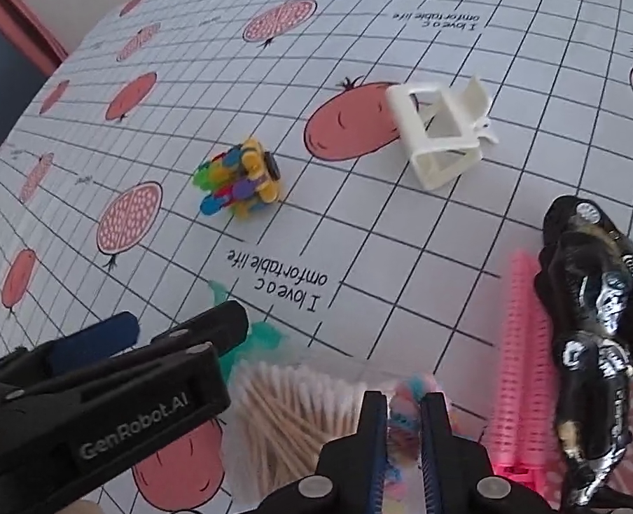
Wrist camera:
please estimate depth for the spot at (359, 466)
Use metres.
It's about 0.086 metres away.
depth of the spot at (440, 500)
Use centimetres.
It's roughly 7.4 centimetres from the lens.
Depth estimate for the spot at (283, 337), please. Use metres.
Depth: 0.205 metres.
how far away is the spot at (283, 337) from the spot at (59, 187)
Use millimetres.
Roughly 340 millimetres.
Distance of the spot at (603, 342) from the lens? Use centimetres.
Its depth is about 10.7 centimetres.
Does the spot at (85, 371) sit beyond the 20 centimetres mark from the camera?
no
